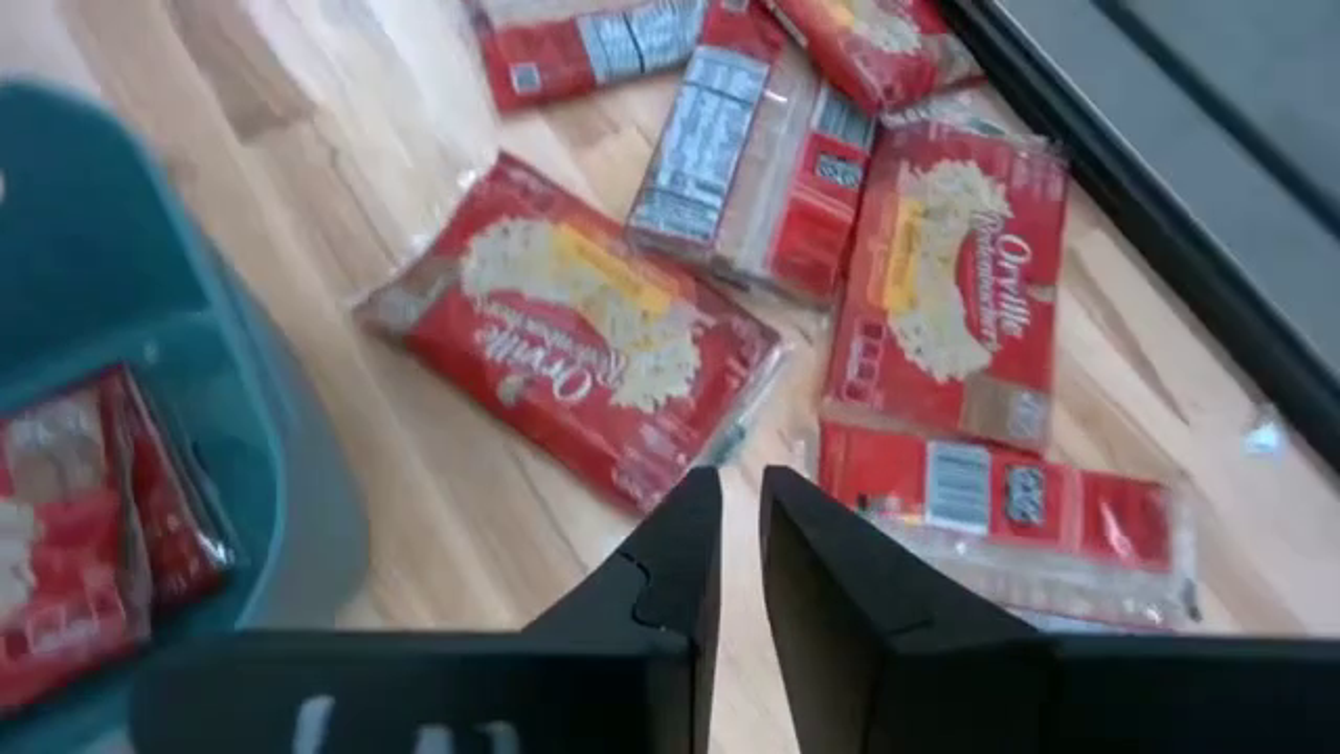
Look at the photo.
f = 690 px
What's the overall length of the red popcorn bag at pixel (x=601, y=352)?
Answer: 158 millimeters
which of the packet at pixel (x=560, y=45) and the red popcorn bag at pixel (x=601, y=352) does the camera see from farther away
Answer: the packet
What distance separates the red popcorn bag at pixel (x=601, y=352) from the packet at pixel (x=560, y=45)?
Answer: 169 millimeters
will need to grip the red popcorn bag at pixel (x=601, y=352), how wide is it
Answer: 93 millimeters
